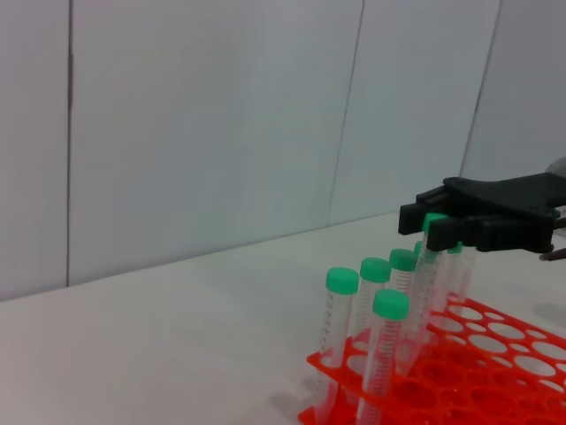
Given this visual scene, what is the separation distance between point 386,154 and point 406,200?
12.5 cm

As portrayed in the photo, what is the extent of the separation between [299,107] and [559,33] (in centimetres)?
49.9

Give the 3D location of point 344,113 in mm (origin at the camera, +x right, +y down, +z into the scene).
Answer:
(93, -140, 745)

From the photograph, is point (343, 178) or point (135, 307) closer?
point (135, 307)

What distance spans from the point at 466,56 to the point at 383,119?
0.218 m

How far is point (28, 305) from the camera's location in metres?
0.488

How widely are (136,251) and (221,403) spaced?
0.790 ft

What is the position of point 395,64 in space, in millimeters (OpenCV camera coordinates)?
(172, -218, 784)

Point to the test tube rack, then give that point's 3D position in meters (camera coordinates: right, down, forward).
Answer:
[494,353], at (0.167, 0.106, 0.416)

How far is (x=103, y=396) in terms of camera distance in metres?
0.386

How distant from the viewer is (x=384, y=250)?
74.6 cm

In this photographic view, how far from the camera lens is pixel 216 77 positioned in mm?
579

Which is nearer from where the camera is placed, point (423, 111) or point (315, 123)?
point (315, 123)

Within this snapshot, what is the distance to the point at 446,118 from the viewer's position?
0.929 meters

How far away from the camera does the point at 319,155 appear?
29.06 inches

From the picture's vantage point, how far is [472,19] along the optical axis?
878 mm

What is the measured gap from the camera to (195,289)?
1.838ft
